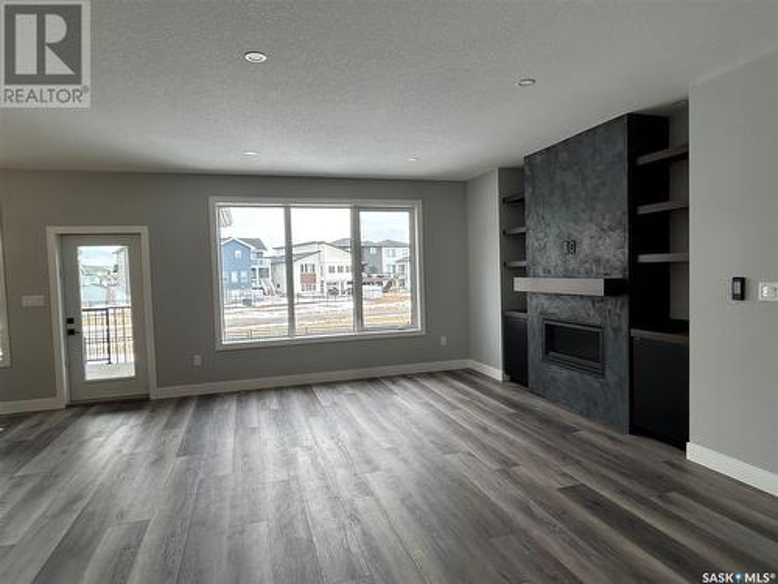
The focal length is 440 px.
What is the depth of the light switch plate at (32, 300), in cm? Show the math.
Opposite edges: (21, 301), (46, 300)
True size ≈ 28.3 cm
Size in the image = √((46 − 21)² + (301 − 300)²) = 25 px
Depth = focal length × true size ÷ size in the image = 440 × 28.3 ÷ 25 = 498.1 cm
